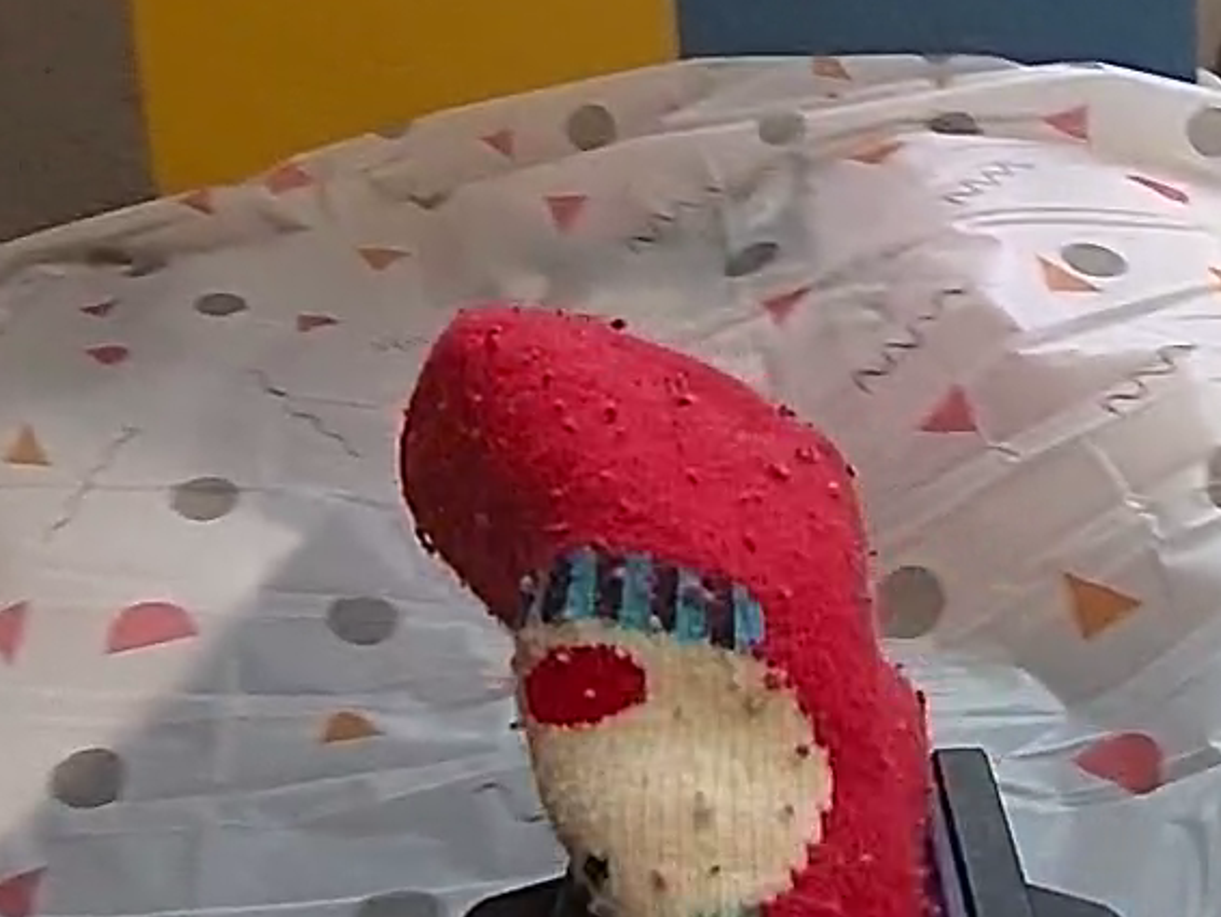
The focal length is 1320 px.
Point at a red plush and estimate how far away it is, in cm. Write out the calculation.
Location: (667, 540)
Edges: (548, 818), (921, 711)
Apparent size = √((921 - 548)² + (818 - 711)²) = 388 px
Real size ≈ 2.8 cm
Distance from the camera = focal length × real size / apparent size = 1320 × 2.8 / 388 = 9.5 cm
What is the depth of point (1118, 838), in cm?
38.8
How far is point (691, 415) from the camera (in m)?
0.107
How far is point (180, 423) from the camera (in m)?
0.583
